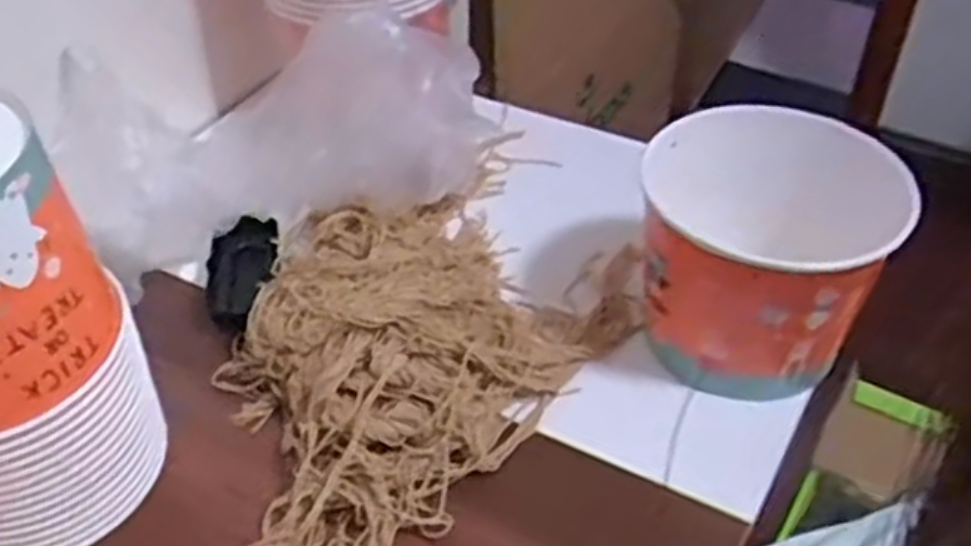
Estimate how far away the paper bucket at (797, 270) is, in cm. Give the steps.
Edge pixels: (776, 105), (776, 400)
Real size ≈ 19.4 cm
Apparent size = 400 − 105 = 295 px
Focal length ≈ 1010 px
Distance from the camera = focal length × real size ÷ apparent size = 1010 × 19.4 ÷ 295 = 66.4 cm
